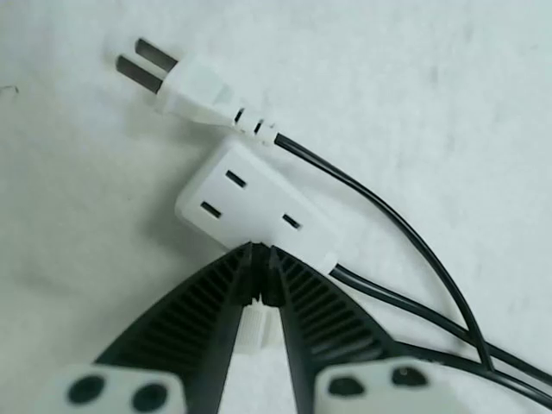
Operator: Could you estimate how far the surface at (479, 286) is from the camera? I need it in centimeters.
Robot: 17.6
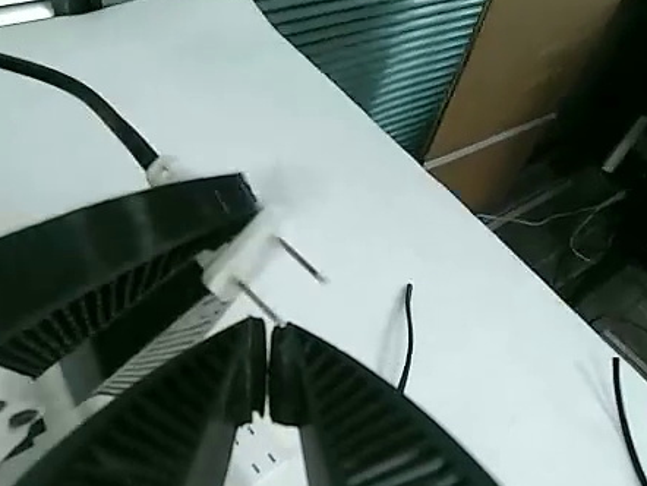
Operator: Could you estimate how far the brown board at (546, 18) is from the camera? I need it in centimeters.
Robot: 127.1
